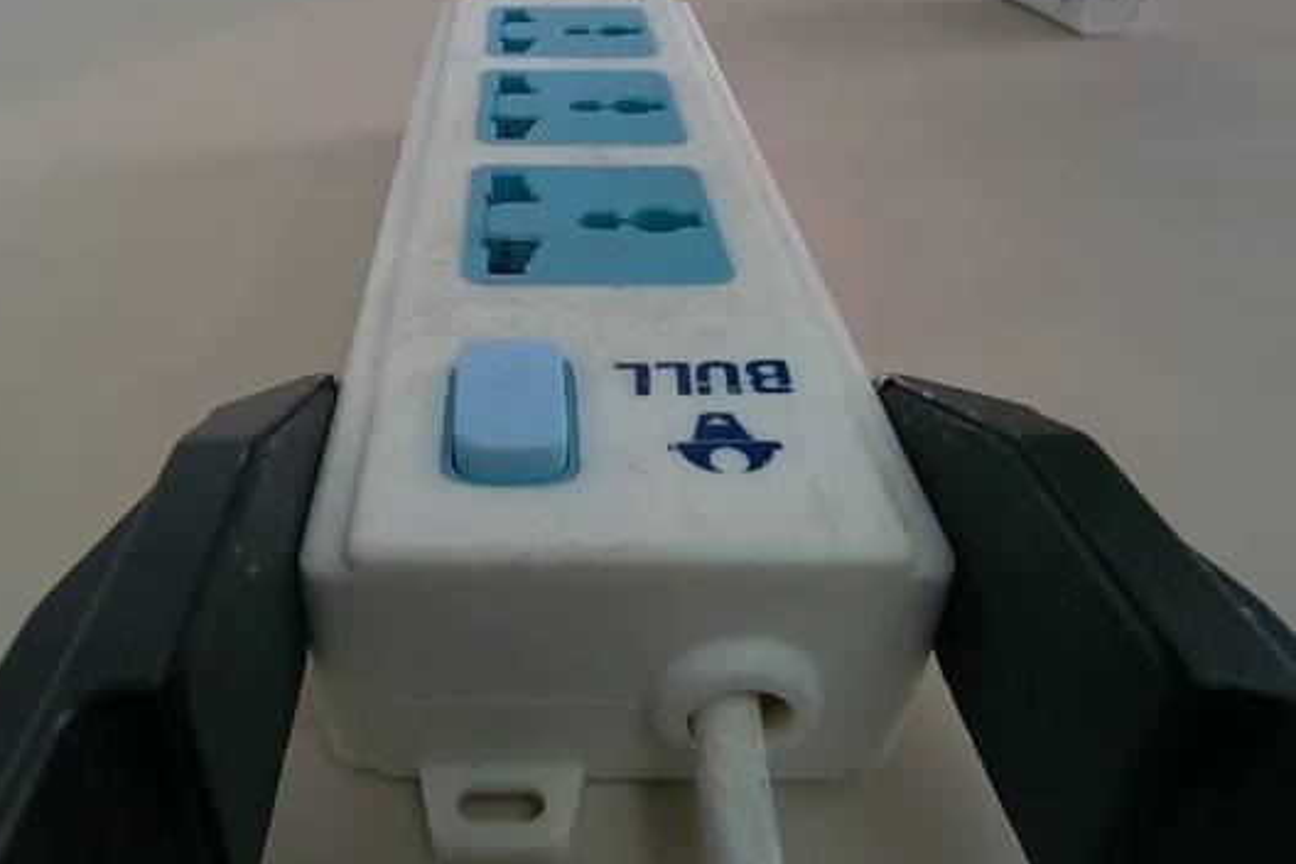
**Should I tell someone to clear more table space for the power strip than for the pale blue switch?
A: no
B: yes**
B

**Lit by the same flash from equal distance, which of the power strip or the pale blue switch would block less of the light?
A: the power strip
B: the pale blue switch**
B

